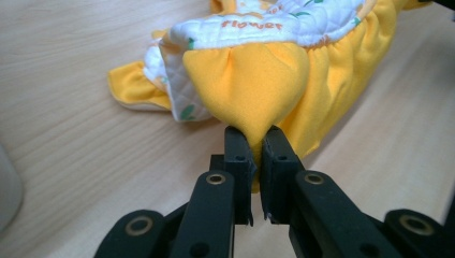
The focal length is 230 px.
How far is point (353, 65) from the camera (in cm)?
17.1
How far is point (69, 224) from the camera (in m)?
0.146
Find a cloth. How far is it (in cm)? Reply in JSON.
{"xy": [264, 65], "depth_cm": 10.6}
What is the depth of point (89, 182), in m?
0.162
